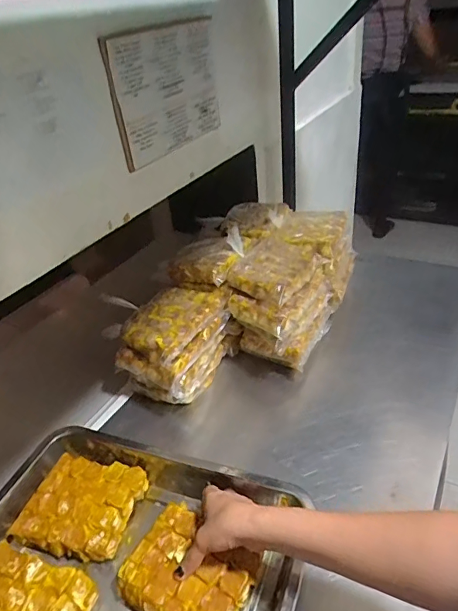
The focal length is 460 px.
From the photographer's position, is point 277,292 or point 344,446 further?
point 277,292

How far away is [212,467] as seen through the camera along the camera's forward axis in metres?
0.582

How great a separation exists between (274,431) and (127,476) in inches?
9.09

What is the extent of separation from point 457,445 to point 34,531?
5.019 ft

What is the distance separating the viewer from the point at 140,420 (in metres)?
0.713

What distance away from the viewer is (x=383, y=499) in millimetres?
581

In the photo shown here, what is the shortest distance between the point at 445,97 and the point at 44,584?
2.499 m

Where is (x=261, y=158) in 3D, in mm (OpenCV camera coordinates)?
(76, -344, 1067)

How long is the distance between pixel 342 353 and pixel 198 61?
577 millimetres

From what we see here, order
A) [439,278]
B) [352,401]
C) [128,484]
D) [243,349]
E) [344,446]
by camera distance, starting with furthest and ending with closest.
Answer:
[439,278]
[243,349]
[352,401]
[344,446]
[128,484]

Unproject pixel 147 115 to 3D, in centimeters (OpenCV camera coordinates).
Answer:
(-12.8, -29.8, 71.5)

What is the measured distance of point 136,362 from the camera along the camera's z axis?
69.4 centimetres

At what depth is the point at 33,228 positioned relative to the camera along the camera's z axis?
591 millimetres

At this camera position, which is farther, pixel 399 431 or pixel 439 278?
pixel 439 278

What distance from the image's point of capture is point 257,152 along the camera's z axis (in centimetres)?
104.9

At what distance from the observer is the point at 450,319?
2.869 feet

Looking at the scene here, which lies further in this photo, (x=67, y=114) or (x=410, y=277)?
(x=410, y=277)

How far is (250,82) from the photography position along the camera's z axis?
0.945 meters

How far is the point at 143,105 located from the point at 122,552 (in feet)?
2.050

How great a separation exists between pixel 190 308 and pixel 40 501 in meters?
0.337

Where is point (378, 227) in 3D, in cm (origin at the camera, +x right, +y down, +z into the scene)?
(91.1, -47.2, 277.7)

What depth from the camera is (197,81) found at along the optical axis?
0.818m

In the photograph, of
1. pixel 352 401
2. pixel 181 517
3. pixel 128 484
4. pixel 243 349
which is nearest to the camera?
pixel 181 517
